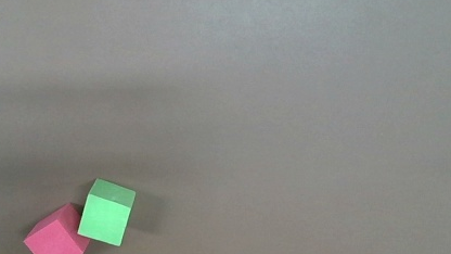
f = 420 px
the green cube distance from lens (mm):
549
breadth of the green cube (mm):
59
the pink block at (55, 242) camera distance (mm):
561
